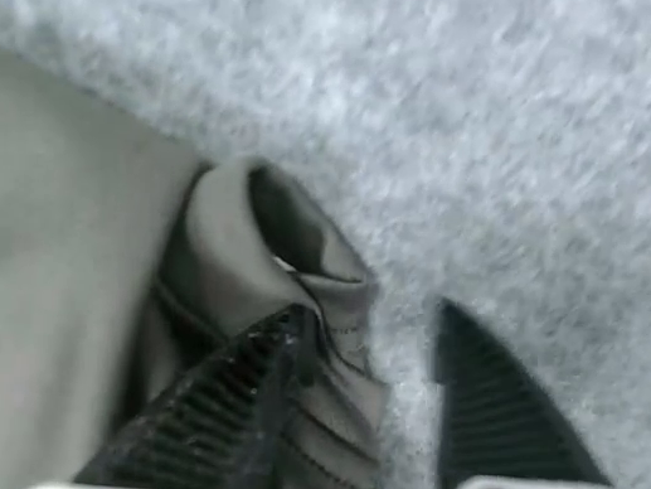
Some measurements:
Question: What depth would a depth sensor at the camera report for the point at (412, 173)?
A: 0.174 m
B: 0.112 m
C: 0.073 m
Answer: B

Question: What depth would a depth sensor at the camera report for the point at (514, 332)?
A: 0.354 m
B: 0.251 m
C: 0.179 m
D: 0.127 m
Answer: D

Question: What depth would a depth sensor at the camera report for the point at (418, 348)?
A: 0.129 m
B: 0.245 m
Answer: A

Question: What depth would a depth sensor at the camera report for the point at (437, 161)?
A: 0.111 m
B: 0.053 m
Answer: A

Question: What depth would a depth sensor at the camera report for the point at (529, 120)?
A: 0.108 m
B: 0.347 m
C: 0.194 m
D: 0.060 m
Answer: A

Question: What depth would a depth sensor at the camera report for the point at (406, 233)?
A: 0.058 m
B: 0.118 m
Answer: B

Question: How far into the scene is the point at (511, 245), counting from the camera?
A: 0.069 m
B: 0.354 m
C: 0.205 m
D: 0.119 m
Answer: D

Question: In the actual world, the point at (418, 348) is how far from the point at (406, 233)?
A: 0.041 m
B: 0.029 m
Answer: B

